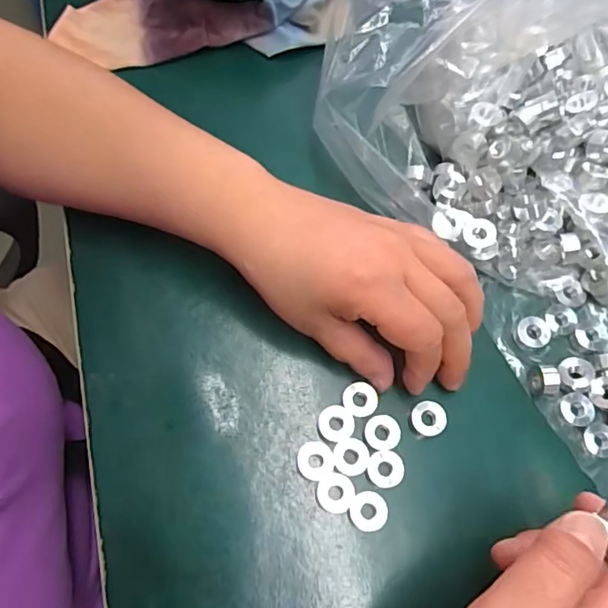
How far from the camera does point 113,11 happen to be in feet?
1.23

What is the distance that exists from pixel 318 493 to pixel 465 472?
7.7 cm

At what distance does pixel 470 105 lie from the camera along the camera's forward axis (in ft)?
1.02

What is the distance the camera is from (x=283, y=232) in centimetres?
25.3

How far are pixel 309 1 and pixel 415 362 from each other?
0.25 m

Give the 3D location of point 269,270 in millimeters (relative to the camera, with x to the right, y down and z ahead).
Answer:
(-16, -16, 260)

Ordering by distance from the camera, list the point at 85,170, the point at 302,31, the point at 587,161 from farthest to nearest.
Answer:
the point at 302,31, the point at 587,161, the point at 85,170

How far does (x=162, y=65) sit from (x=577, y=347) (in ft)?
1.02

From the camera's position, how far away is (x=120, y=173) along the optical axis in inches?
10.76

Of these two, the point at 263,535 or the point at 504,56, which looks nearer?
the point at 263,535

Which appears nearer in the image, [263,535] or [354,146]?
[263,535]

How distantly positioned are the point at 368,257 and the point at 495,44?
14.9cm

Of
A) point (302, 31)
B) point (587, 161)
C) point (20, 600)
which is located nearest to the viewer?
point (20, 600)

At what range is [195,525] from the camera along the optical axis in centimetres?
26.2

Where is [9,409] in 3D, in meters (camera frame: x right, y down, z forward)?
(-0.143, 0.051, 0.261)

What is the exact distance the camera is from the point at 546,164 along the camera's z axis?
12.45 inches

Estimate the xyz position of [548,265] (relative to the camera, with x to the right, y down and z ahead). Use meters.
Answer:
(0.139, -0.021, 0.312)

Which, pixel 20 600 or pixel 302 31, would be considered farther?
pixel 302 31

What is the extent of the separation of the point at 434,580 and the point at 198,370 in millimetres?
157

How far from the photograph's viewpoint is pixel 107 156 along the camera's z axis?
276mm

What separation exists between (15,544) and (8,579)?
0.047 ft

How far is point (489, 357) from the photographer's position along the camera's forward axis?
11.81 inches

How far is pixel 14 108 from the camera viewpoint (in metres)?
0.28
